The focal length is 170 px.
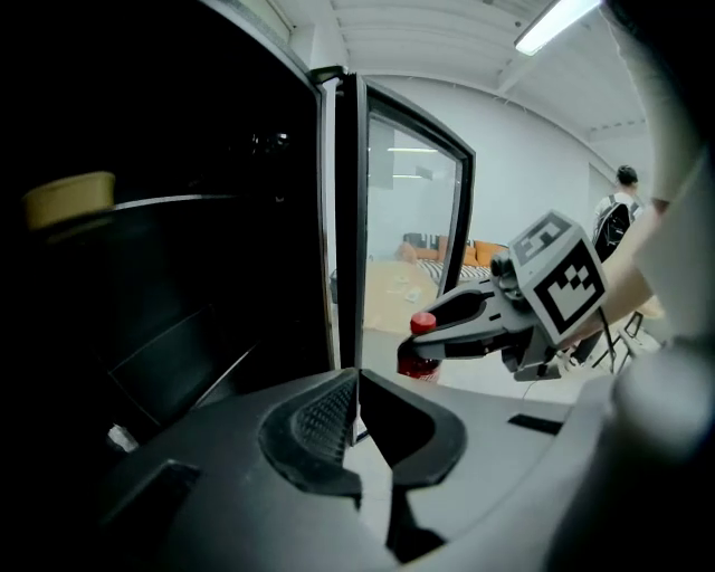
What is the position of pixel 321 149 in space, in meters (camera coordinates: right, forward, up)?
(-0.052, 0.191, 0.188)

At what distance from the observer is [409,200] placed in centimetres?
31.6

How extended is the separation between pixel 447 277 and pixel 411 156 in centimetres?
36.0

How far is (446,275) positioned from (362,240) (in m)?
0.370

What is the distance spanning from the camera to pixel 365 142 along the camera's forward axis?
18.6cm

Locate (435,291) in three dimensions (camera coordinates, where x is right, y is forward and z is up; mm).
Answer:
(251, 529, -17)

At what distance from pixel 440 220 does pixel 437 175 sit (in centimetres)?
11.4

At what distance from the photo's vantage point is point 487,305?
0.143 meters

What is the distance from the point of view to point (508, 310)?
121 millimetres

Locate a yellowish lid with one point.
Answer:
[70, 200]

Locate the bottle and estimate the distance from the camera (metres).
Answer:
[413,364], 0.173 metres

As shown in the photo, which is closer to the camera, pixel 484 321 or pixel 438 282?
pixel 484 321

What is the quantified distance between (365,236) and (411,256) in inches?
7.10

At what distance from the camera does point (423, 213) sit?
35.8 centimetres

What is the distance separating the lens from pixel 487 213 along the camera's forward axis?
188.8 cm

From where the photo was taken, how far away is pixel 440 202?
0.378 meters

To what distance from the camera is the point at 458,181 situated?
380mm

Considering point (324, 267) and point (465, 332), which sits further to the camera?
point (324, 267)

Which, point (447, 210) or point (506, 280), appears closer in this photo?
point (506, 280)
